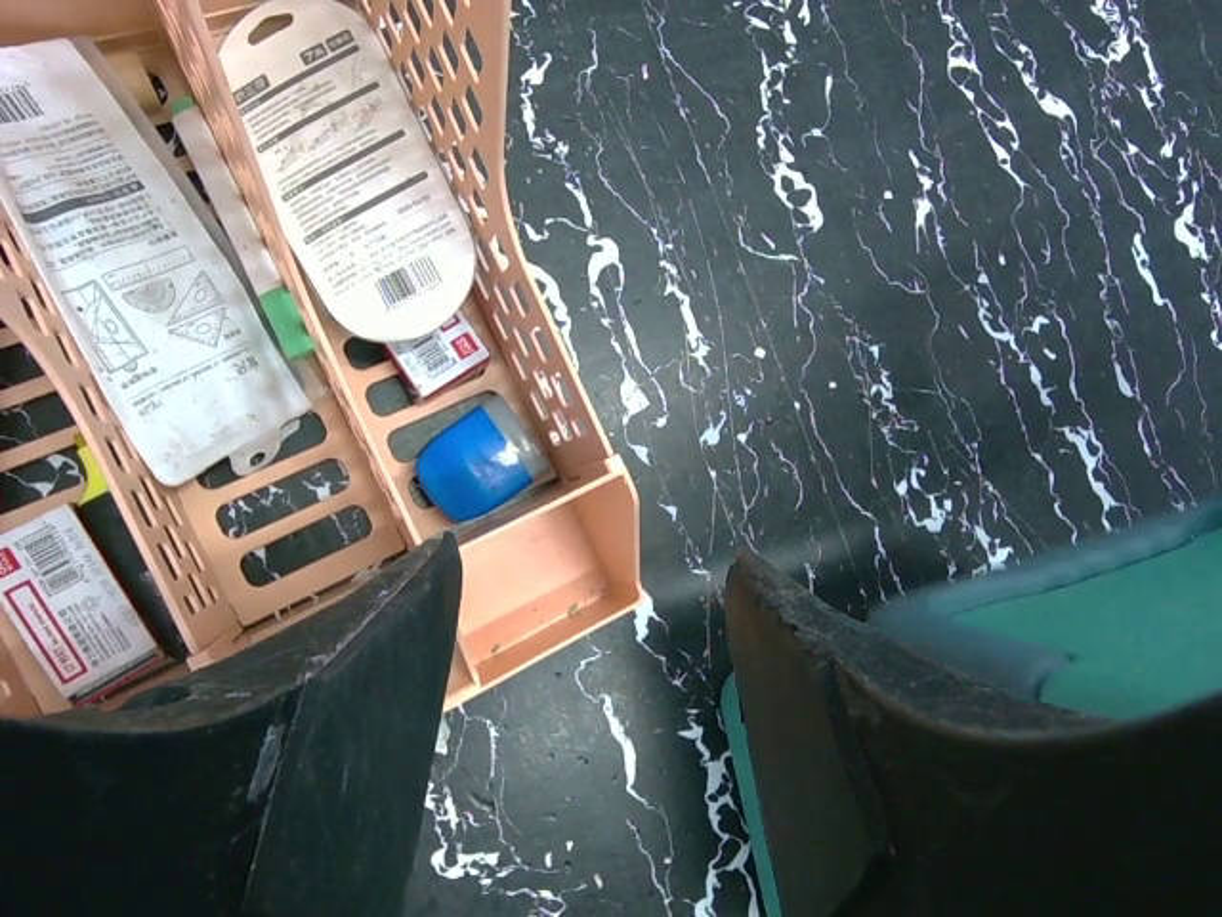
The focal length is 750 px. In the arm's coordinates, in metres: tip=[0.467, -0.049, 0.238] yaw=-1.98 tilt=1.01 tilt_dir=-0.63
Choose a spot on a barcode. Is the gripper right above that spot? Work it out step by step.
Barcode: pixel (417, 276)
Spot straight below the gripper: (476, 548)
Gap right in the image ≈ -0.021 m
Gap up in the image ≈ 0.114 m
Image right, in the arm's axes = (cos(yaw), sin(yaw)) = (cos(-1.98), sin(-1.98)) = (-0.398, -0.917)
Image up, in the arm's axes = (-sin(yaw), cos(yaw)) = (0.917, -0.398)
Move = gap right × image right + gap up × image up = -0.021 × (-0.398, -0.917) + 0.114 × (0.917, -0.398) = (0.113, -0.026) m
Target = tip + move = (0.467, -0.049) + (0.113, -0.026) = (0.580, -0.075) m
Length of the move = √(0.113² + (-0.026)²) = 0.116 m
Lined up (within 0.02 m)? 0.116 ≥ 0.02, so no
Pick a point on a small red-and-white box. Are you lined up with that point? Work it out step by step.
Small red-and-white box: pixel (443, 358)
Spot straight below the gripper: (476, 548)
Gap right in the image ≈ -0.007 m
Gap up in the image ≈ 0.085 m
Image right, in the arm's axes = (cos(yaw), sin(yaw)) = (cos(-1.98), sin(-1.98)) = (-0.398, -0.917)
Image up, in the arm's axes = (-sin(yaw), cos(yaw)) = (0.917, -0.398)
Move = gap right × image right + gap up × image up = -0.007 × (-0.398, -0.917) + 0.085 × (0.917, -0.398) = (0.081, -0.027) m
Target = tip + move = (0.467, -0.049) + (0.081, -0.027) = (0.548, -0.076) m
Length of the move = √(0.081² + (-0.027)²) = 0.085 m
Lined up (within 0.02 m)? 0.085 ≥ 0.02, so no
